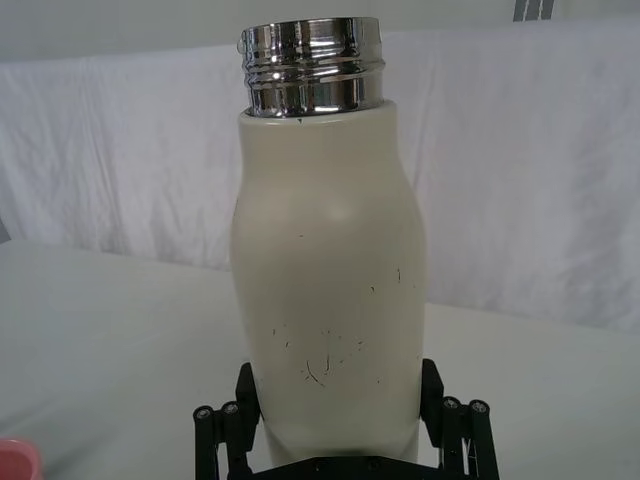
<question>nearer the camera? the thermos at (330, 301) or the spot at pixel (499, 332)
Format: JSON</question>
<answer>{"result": "thermos at (330, 301)"}</answer>
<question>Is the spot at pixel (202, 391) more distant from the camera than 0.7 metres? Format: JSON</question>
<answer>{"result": false}</answer>
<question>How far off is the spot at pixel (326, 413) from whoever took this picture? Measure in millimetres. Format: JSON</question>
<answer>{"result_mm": 139}</answer>
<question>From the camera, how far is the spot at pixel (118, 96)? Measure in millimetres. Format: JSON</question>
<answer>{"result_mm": 603}</answer>
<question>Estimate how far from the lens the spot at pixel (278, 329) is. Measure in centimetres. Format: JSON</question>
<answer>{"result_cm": 12.7}</answer>
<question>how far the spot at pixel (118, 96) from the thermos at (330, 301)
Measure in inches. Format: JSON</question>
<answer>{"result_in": 24.8}</answer>
